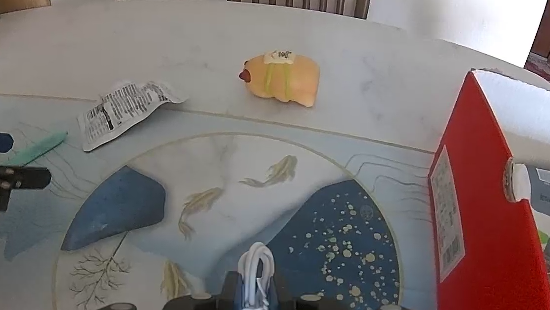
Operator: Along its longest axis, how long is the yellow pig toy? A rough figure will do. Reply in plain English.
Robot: The estimated length of the yellow pig toy is 3 inches.
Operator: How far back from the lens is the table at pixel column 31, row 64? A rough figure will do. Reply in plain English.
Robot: The range from the camera to the table is 17 inches.
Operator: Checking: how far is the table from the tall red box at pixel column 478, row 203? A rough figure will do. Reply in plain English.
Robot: Straight-line distance, the table to the tall red box: 22 inches.
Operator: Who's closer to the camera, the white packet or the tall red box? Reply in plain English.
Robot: Of the two, the white packet and the tall red box, the one nearest the camera is the tall red box.
